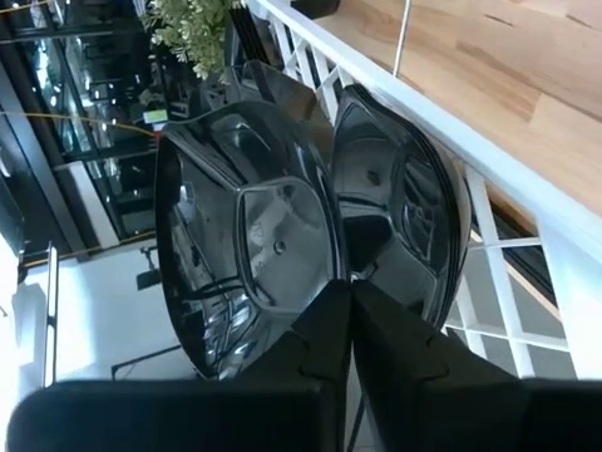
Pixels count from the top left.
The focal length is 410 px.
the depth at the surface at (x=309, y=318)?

approx. 0.08 metres

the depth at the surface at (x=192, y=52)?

approx. 0.44 metres

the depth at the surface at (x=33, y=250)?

approx. 4.26 metres

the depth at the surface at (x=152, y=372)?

approx. 3.46 metres

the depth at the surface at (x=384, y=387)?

approx. 0.07 metres

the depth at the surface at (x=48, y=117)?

approx. 3.73 metres

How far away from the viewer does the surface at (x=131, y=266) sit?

approx. 4.26 metres

